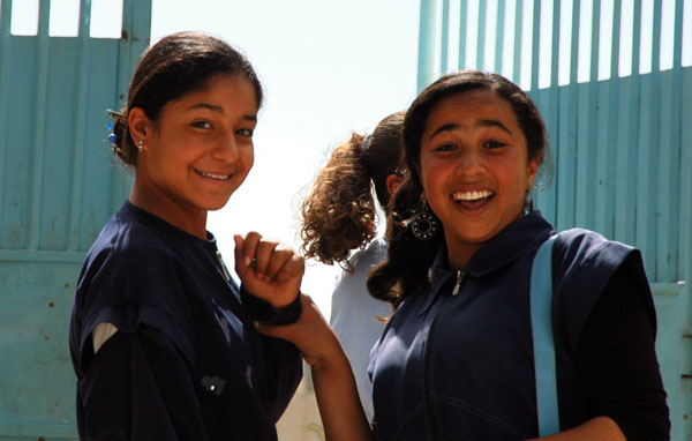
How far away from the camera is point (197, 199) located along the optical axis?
7.77 feet

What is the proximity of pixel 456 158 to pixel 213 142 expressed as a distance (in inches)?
23.0

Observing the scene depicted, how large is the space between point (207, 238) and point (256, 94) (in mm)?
386

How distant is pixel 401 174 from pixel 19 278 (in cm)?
171

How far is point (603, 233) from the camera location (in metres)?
5.16

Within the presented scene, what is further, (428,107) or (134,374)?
(428,107)

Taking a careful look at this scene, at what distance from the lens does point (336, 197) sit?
3.67 meters

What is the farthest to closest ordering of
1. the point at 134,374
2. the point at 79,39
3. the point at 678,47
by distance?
the point at 678,47 → the point at 79,39 → the point at 134,374

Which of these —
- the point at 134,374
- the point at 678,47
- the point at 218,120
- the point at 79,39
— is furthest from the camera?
the point at 678,47

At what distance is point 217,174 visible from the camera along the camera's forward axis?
2377 millimetres

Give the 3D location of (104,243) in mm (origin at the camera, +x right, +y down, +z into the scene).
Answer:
(-529, 49, 2148)

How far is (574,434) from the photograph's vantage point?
6.51 feet

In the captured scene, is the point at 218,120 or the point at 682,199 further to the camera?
the point at 682,199

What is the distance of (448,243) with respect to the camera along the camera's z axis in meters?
2.56

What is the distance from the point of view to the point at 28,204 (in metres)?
4.06

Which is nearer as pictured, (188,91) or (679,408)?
(188,91)

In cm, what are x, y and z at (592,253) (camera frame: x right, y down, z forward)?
(52, 7, 206)

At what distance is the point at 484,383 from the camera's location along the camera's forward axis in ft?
6.99

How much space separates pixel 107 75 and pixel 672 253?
2.86m

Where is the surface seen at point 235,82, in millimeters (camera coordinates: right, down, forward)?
(-268, -335, 2387)

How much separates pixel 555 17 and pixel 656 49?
22.6 inches

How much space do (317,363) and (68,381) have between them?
5.68ft

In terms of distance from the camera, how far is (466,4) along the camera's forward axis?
5391mm
